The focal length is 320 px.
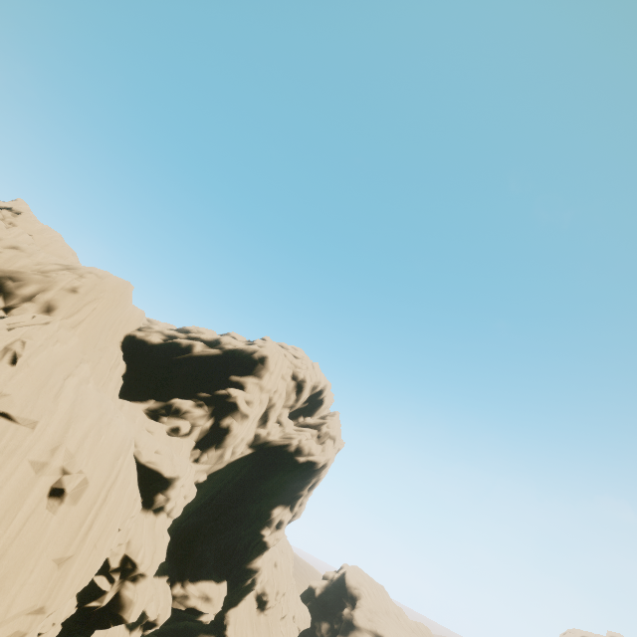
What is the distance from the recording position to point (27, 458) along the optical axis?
46.7 feet

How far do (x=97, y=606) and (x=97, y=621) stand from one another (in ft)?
3.75

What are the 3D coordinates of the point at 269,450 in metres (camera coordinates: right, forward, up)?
(-5.76, 37.25, -15.42)

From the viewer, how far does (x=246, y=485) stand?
37.4 metres

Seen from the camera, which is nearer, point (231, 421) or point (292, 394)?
point (231, 421)

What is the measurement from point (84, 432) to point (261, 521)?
101ft

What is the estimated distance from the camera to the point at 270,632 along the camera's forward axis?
141 feet

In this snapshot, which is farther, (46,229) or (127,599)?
(46,229)

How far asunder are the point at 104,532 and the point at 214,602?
28096mm

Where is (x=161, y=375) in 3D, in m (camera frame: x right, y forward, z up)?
(-15.77, 32.03, -5.76)

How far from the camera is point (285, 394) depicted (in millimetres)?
39281

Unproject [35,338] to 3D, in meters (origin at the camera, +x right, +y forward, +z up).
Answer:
(-15.71, 17.67, -1.13)

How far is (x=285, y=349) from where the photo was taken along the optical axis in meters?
44.5

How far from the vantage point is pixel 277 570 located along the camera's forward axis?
50125 mm

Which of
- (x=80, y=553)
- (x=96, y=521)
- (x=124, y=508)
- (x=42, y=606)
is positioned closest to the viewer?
(x=42, y=606)

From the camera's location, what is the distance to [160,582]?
31453 mm

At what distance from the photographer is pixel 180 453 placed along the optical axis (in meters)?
26.5

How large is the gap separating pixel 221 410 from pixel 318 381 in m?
15.8

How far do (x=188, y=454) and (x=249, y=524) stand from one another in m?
18.0

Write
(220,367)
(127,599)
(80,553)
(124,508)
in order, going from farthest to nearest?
(220,367) → (127,599) → (124,508) → (80,553)

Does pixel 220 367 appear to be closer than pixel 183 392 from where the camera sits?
No

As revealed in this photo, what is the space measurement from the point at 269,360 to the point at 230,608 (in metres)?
34.4

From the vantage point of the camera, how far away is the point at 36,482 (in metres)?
14.3
